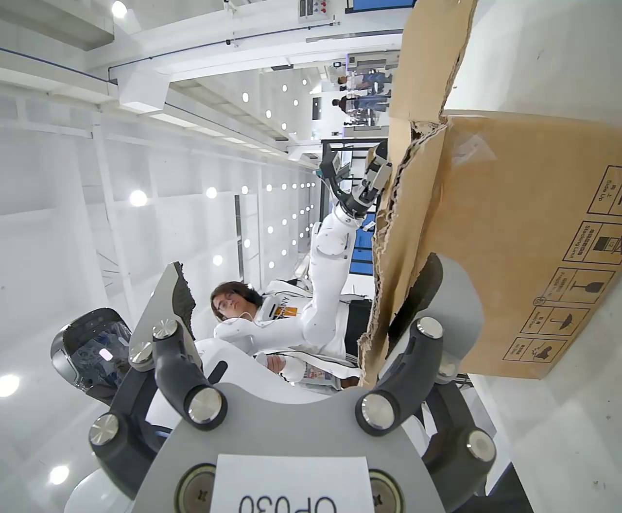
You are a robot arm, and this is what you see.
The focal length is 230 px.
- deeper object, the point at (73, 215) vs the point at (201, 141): point at (201, 141)
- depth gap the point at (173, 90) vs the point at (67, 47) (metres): 1.02
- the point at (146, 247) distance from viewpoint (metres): 3.56
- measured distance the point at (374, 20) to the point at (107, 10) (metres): 3.56
